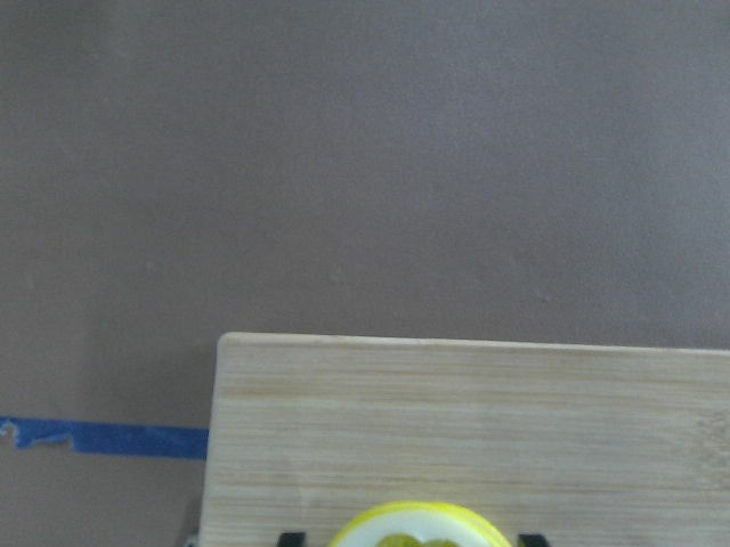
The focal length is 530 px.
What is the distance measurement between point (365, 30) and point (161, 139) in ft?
0.30

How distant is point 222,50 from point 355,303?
0.372ft

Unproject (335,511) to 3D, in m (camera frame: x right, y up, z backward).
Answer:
(-0.009, -0.072, -0.158)

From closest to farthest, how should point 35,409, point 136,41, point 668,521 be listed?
point 668,521 < point 35,409 < point 136,41

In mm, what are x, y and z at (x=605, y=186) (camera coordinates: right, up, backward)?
(90, 32, -199)

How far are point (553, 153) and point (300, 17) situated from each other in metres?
0.11

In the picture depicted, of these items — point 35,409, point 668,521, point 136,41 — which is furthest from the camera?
point 136,41

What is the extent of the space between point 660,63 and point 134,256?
216 millimetres

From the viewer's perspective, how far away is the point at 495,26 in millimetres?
211

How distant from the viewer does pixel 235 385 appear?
16.6 centimetres

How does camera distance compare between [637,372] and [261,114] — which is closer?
[637,372]

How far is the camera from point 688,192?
0.651ft

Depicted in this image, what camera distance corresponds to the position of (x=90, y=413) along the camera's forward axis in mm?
180

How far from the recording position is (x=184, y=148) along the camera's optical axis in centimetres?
20.0

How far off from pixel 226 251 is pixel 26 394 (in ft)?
0.28

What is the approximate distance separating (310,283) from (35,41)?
0.483ft

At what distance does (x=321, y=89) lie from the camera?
20.5cm

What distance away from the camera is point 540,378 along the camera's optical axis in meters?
0.17

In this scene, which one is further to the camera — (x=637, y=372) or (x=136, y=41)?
(x=136, y=41)

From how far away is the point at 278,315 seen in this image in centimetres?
18.8

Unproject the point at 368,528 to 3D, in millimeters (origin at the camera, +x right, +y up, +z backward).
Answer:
(1, -71, -145)

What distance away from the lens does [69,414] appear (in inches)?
7.10
